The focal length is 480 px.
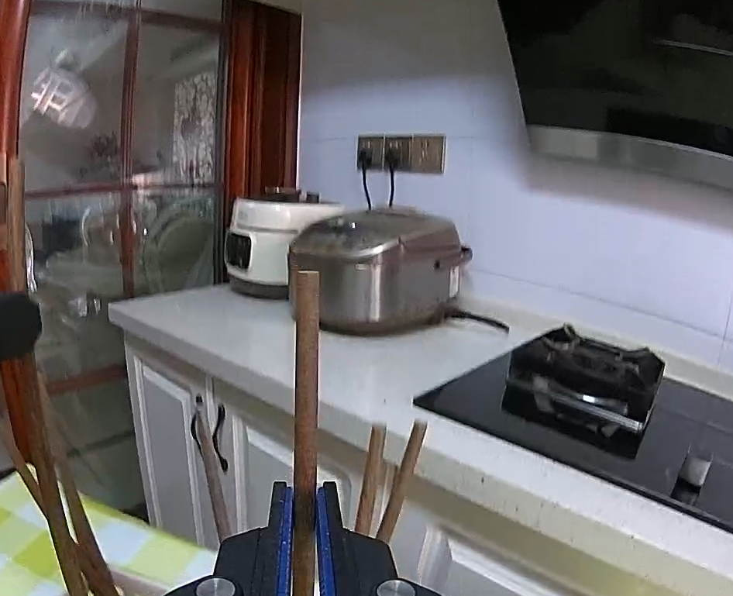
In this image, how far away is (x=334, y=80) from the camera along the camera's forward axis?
1262 millimetres

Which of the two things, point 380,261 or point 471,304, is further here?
point 471,304

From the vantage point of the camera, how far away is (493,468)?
1.443ft

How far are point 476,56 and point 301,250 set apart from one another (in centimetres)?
62.5

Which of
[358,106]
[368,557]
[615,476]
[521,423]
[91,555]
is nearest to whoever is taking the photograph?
[368,557]

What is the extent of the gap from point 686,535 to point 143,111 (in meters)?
1.395

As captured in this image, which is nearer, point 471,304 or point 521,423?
point 521,423

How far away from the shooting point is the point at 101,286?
1.122 m

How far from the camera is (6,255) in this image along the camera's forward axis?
860 millimetres

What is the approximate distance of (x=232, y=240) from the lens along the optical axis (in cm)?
108.9

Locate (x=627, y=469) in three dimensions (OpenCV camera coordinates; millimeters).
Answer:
(289, 168, 439)

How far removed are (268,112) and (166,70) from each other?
0.337 metres

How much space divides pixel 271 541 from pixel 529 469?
41.6 centimetres

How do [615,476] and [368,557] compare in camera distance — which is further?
[615,476]

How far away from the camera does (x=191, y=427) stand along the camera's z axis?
79.9 centimetres

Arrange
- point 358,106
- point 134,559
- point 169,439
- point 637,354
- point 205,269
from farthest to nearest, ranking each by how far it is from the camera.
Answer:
point 205,269 > point 358,106 > point 169,439 > point 637,354 > point 134,559

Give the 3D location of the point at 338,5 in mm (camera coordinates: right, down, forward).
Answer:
(-49, -860, 1206)

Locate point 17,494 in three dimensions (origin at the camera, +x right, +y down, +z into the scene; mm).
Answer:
(-416, 222, 424)

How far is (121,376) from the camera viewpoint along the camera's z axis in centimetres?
121.1

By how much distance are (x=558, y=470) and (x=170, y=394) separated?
739mm

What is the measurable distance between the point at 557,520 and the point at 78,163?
121.6 cm

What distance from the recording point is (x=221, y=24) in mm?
1240

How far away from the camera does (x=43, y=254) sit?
96.9 centimetres
